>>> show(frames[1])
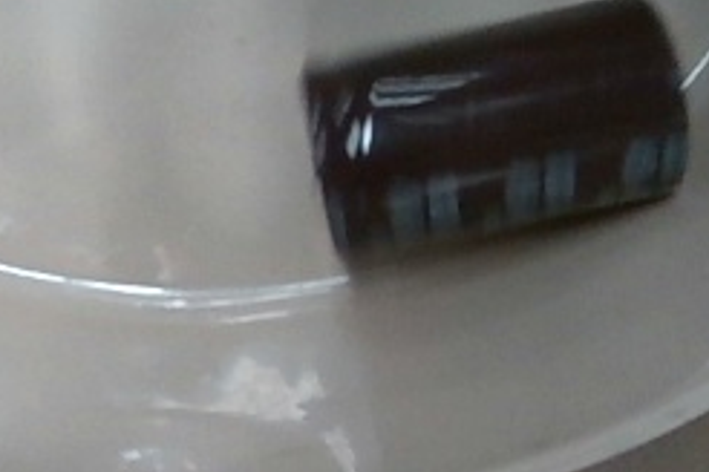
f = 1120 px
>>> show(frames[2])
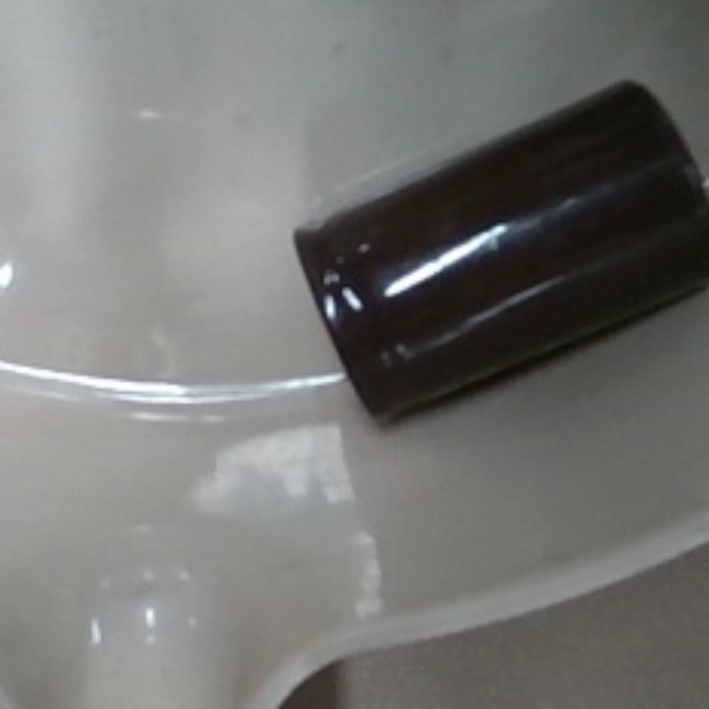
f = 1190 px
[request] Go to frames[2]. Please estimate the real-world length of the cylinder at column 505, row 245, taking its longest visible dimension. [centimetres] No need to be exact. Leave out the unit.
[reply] 6
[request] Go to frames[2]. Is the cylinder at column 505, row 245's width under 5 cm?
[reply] Yes.
